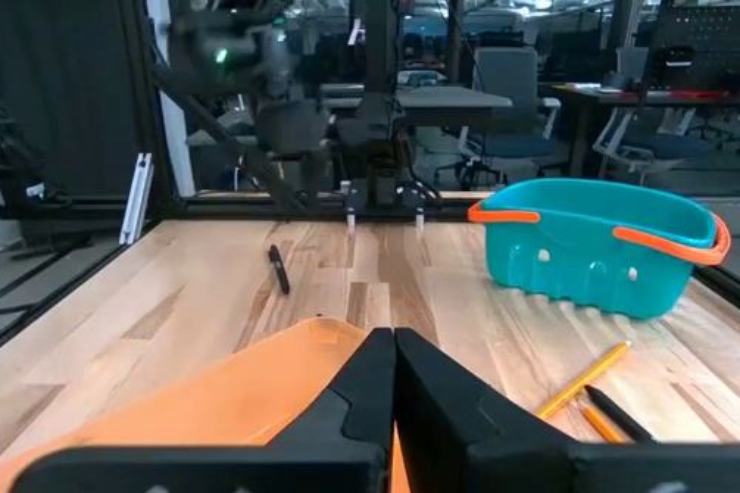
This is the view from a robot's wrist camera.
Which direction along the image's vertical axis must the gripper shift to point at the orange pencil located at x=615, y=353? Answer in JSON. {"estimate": "down"}
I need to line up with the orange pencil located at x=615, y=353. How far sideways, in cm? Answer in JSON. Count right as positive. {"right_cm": 21.8}
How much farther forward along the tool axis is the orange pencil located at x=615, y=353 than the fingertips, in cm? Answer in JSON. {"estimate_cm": 26.0}
